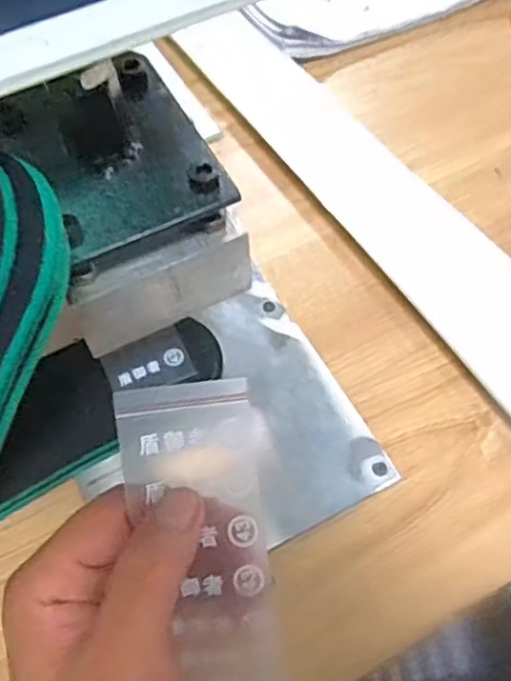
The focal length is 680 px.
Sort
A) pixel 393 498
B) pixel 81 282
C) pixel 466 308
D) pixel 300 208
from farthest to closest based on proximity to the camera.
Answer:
pixel 300 208 > pixel 466 308 > pixel 393 498 > pixel 81 282

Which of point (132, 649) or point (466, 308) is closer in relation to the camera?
point (132, 649)

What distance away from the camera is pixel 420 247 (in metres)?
0.396

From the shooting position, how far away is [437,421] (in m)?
0.351

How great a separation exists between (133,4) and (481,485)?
25.8 cm

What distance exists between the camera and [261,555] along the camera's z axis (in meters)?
0.220

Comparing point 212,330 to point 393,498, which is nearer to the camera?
point 393,498

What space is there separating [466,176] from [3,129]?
292 millimetres

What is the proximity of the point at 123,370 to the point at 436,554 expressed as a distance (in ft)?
0.592

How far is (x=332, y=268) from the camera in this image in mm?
408

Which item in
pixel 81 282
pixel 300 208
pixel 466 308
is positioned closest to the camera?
pixel 81 282

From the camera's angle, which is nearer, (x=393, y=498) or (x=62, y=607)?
(x=62, y=607)

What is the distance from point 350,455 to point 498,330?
105mm

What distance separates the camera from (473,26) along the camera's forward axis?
52.6cm

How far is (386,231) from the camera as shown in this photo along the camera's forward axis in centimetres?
40.2

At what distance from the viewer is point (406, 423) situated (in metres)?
0.351

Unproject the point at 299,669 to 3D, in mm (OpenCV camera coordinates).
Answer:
(19, 141, 285)

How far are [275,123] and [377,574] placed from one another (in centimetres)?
29.7

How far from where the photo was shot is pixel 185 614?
0.223 metres

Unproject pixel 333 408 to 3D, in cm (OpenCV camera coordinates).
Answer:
(4.1, 3.6, 35.4)

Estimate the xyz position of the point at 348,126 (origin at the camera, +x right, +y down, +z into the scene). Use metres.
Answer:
(0.061, -0.141, 0.451)

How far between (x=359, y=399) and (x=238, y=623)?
16.3cm

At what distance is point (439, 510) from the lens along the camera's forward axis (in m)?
0.325
